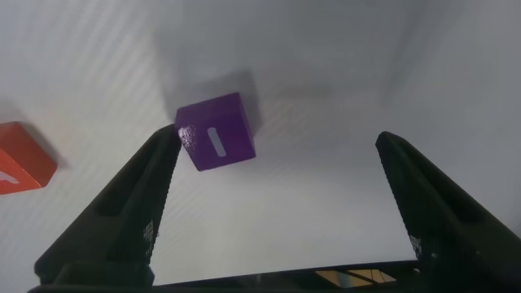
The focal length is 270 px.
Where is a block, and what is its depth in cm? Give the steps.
Location: (214, 130)
Opposite edges: (183, 142), (248, 124)
Size in pixels = √((248 - 183)² + (142 - 124)²) = 67 px
Real size ≈ 3.0 cm
Distance from the camera = focal length · real size / size in pixels = 270 · 3.0 / 67 = 12.1 cm
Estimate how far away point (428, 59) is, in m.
0.120
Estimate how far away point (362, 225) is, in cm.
21.1
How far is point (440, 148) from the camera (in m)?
0.161
